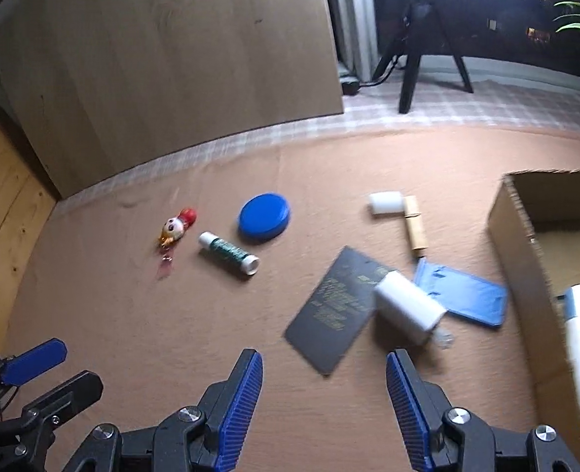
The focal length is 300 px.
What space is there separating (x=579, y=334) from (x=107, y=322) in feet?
1.40

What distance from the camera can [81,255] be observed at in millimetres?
359

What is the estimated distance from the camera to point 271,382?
0.20m

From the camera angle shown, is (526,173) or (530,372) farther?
(526,173)

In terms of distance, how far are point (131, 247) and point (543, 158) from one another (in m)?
0.51

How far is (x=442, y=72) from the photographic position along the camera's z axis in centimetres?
42.1

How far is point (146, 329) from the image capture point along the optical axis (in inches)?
10.25

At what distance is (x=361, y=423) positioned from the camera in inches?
6.77

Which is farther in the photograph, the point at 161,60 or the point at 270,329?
the point at 161,60

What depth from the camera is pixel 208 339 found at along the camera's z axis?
0.24m

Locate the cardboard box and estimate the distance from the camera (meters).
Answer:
(514, 232), 0.177 meters

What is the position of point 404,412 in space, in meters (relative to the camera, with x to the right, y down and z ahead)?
(0.034, 0.052, 0.075)

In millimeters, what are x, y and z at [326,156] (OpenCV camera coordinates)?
(39, -89, 333)

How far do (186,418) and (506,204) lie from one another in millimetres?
236

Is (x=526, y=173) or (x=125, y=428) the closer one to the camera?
(x=526, y=173)

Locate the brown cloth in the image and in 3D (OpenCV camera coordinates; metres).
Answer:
[125, 311], at (-0.176, 0.072, 0.280)

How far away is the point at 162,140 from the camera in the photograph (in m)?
0.42

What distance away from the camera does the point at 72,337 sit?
0.924ft

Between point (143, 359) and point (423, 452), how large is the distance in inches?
10.20
